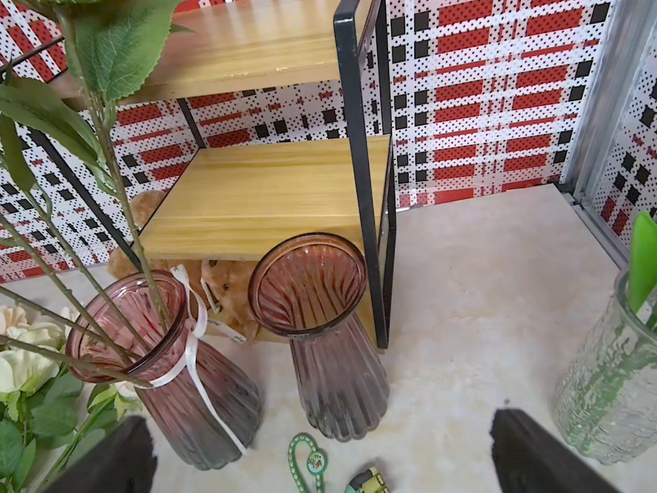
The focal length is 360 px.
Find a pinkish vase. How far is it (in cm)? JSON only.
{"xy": [307, 284], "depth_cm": 32.8}
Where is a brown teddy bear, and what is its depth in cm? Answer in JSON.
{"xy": [225, 275], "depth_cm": 46.1}
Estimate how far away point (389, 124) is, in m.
0.468
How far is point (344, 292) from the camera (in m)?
0.316
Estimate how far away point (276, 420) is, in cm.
43.3
